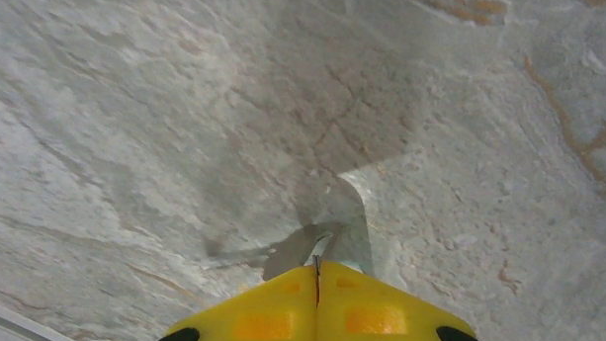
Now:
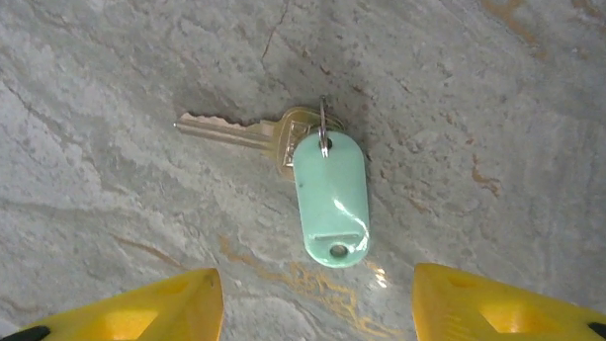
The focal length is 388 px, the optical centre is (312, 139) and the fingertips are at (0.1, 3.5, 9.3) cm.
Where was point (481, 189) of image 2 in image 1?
[503, 286]
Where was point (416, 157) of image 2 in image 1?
[450, 253]
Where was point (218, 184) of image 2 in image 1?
[245, 242]
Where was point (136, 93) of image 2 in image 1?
[168, 151]
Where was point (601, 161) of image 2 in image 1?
out of view
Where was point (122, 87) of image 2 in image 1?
[152, 143]
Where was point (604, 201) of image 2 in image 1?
out of view
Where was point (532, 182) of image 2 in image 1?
[552, 288]
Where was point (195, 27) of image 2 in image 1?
[244, 102]
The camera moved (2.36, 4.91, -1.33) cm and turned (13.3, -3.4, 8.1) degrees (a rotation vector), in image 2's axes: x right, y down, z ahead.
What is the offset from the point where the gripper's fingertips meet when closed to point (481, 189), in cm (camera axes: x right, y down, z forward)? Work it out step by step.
In image 1: (503, 286)
Lens distortion: small
With the camera's turn undone = (503, 286) rotated by (-13.3, 3.4, -8.1) degrees = (587, 372)
Disparity in y = 372 - 189 = 183 px
Pixels from centre = 372 - 139 = 233 px
Depth = (focal length · move down - pixels from centre · move ahead) / disparity = (388 · 4.91 - 233 · (-1.33)) / 183 = (1905.08 - (-309.89)) / 183 = 2214.97 / 183 = 12.1 cm
Right of the camera = (x - centre x) · depth / focal length = (481 - 312) · 12.1 / 388 = 5.3 cm
Down from the camera = (y - centre y) · depth / focal length = (189 - 139) · 12.1 / 388 = 1.6 cm
Offset = (right, down, depth) - fingertips = (5.3, 1.6, 12.1) - (0.1, 3.5, 9.3) = (5.2, -1.9, 2.8) cm
If I closed now, would that point be between the fingertips? no
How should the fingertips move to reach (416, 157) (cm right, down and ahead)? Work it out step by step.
In image 1: (450, 253)
Lens distortion: small
With the camera's turn undone = (450, 253) rotated by (-13.3, 3.4, -8.1) degrees = (515, 338)
Disparity in y = 338 - 157 = 181 px
Pixels from centre = 338 - 139 = 199 px
Depth = (focal length · move down - pixels from centre · move ahead) / disparity = (388 · 4.91 - 199 · (-1.33)) / 181 = (1905.08 - (-264.67)) / 181 = 2169.75 / 181 = 12.0 cm
Right of the camera = (x - centre x) · depth / focal length = (416 - 312) · 12.0 / 388 = 3.2 cm
Down from the camera = (y - centre y) · depth / focal length = (157 - 139) · 12.0 / 388 = 0.6 cm
Offset = (right, down, depth) - fingertips = (3.2, 0.6, 12.0) - (0.1, 3.5, 9.3) = (3.1, -2.9, 2.7) cm
If I closed now, would that point be between the fingertips? no
